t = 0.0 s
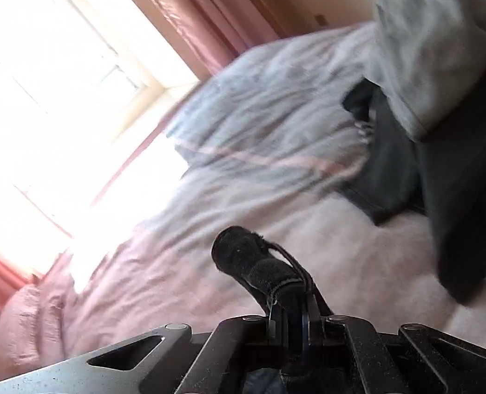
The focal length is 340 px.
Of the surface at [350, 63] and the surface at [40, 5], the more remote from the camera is the surface at [40, 5].
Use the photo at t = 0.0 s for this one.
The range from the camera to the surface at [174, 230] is 786 millimetres.
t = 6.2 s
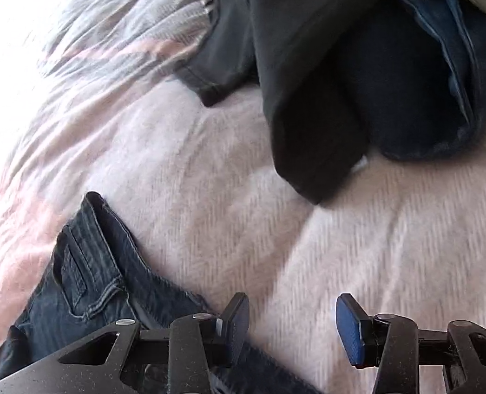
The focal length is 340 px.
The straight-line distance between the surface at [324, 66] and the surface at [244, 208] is 127 millimetres.
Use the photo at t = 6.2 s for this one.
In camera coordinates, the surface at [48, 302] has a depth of 373 millimetres.
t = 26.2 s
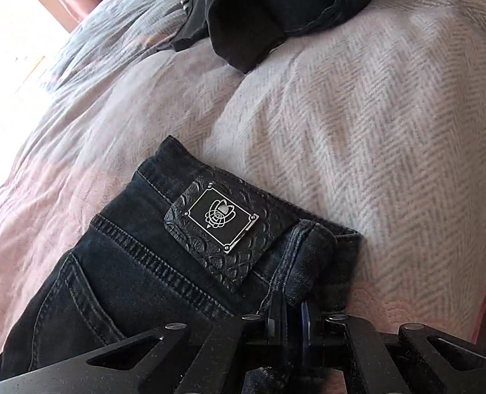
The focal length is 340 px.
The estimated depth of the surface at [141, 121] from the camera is 352 millimetres.
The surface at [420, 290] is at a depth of 147 millimetres.
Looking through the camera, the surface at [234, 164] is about 248 millimetres away.
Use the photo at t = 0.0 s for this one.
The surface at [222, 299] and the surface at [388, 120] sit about 378 millimetres from each other.
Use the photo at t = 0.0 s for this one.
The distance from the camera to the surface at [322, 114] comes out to 715 millimetres.
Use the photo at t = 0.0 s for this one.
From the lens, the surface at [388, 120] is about 466 millimetres away.
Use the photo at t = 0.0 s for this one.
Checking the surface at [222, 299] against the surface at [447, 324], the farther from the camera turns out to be the surface at [222, 299].
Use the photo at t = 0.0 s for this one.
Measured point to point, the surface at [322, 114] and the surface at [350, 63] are 170 millimetres apart.
